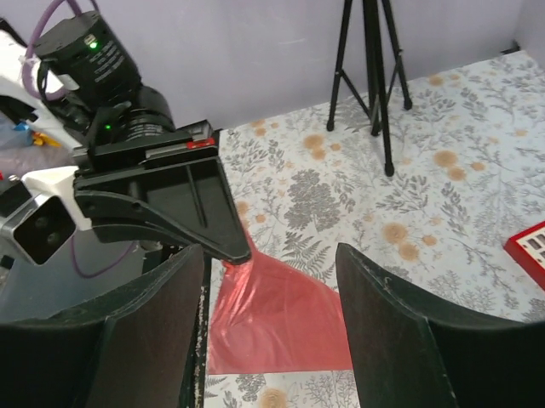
Looking at the surface at (304, 114) and the surface at (137, 338), the one further back is the surface at (304, 114).
The surface at (375, 325) lies at roughly 9.3 cm from the camera.
The distance between the lens and the surface at (226, 93) is 81.2 cm.
